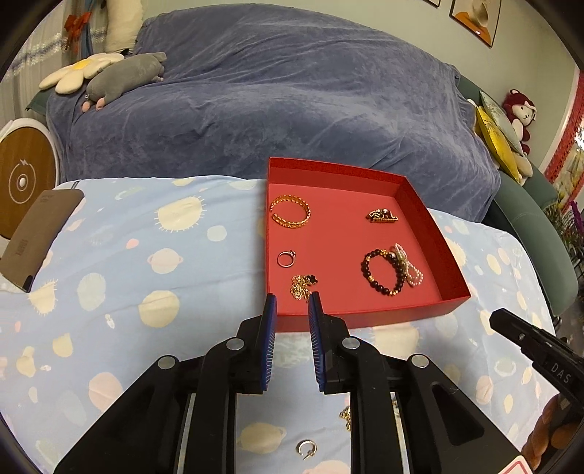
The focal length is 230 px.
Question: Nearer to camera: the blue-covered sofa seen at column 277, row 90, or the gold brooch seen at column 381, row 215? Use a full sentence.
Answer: Between the blue-covered sofa seen at column 277, row 90 and the gold brooch seen at column 381, row 215, the lens is nearest to the gold brooch.

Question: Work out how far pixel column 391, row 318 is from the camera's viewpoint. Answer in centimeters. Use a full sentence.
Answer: Pixel column 391, row 318 lies at roughly 20.8 centimeters from the camera.

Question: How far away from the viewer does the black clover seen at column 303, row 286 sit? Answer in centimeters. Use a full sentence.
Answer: The estimated depth of the black clover seen at column 303, row 286 from the camera is 24.5 centimeters.

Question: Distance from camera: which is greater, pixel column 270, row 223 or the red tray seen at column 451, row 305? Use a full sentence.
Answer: Out of pixel column 270, row 223 and the red tray seen at column 451, row 305, the one further from the camera is pixel column 270, row 223.

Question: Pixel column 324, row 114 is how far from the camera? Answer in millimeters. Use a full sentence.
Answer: Relative to the camera, pixel column 324, row 114 sits at a depth of 664 millimeters.

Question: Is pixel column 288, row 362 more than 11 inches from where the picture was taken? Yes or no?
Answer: no

